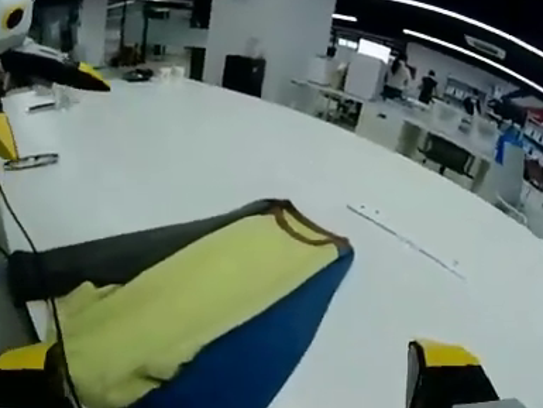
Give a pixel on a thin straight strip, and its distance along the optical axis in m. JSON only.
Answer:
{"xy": [405, 240], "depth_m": 0.539}

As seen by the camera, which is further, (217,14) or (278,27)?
(217,14)

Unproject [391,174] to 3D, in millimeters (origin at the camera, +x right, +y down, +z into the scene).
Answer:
(363, -90, 848)

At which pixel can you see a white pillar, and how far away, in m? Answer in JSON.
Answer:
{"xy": [274, 12], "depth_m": 2.554}

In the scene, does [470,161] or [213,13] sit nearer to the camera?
[470,161]

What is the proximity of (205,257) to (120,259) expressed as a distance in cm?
11.1

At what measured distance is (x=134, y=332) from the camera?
0.26 m

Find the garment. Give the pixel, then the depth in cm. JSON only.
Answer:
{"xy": [196, 315], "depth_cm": 29.6}

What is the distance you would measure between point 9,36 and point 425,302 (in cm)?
61.5

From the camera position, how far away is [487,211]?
804mm

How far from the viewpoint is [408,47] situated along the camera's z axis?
5491 millimetres

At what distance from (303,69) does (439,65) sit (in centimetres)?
420.5

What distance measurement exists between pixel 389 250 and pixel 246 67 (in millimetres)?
2636

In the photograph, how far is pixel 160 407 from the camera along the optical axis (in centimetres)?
18.7

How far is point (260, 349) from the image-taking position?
0.863 feet

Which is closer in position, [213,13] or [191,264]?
[191,264]

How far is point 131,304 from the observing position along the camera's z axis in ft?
0.91

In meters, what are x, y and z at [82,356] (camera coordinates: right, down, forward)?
(-0.174, 0.144, 0.212)

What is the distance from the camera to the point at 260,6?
8.565 feet

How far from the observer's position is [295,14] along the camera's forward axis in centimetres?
269.6

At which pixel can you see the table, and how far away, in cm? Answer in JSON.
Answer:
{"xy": [210, 146], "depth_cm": 74.5}
